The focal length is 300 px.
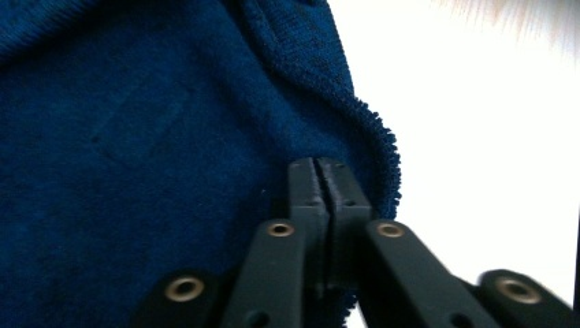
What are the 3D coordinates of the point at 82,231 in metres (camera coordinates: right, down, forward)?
(-0.060, 0.019, 0.085)

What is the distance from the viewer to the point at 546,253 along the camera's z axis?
13.6cm

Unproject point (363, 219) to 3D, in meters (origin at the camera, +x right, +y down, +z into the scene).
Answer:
(0.017, 0.013, 0.069)

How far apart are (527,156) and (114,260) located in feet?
0.598

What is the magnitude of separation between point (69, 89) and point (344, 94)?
0.089 metres

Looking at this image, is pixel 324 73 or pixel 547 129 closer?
pixel 324 73

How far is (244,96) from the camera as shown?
0.102 metres

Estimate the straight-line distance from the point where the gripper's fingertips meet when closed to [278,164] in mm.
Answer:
21

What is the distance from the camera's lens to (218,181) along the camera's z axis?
97mm

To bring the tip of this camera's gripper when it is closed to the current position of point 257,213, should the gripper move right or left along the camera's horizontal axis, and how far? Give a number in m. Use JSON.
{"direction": "left", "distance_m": 0.020}

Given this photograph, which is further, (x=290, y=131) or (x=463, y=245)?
(x=463, y=245)

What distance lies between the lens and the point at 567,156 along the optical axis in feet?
0.499

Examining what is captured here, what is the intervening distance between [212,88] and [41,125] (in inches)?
2.10

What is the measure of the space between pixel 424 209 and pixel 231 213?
0.083 metres

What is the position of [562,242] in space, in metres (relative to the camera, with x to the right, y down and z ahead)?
(0.129, 0.037, 0.139)

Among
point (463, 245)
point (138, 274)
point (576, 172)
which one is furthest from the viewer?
point (576, 172)

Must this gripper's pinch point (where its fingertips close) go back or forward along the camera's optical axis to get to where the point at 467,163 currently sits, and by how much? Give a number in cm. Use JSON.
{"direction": "forward", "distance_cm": 2.4}

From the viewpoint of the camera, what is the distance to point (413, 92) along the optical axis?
14.1cm

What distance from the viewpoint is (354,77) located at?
0.446 feet

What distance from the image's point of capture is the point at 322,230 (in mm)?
69

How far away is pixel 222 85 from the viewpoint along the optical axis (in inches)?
4.09

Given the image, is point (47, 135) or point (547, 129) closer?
point (47, 135)

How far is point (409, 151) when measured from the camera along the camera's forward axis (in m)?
0.133

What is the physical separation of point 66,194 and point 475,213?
15.7 centimetres

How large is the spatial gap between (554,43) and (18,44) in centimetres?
25.3

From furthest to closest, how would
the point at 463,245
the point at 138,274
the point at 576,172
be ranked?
the point at 576,172
the point at 463,245
the point at 138,274

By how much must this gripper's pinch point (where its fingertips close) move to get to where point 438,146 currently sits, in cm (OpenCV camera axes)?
(5.9, -1.5, 2.3)
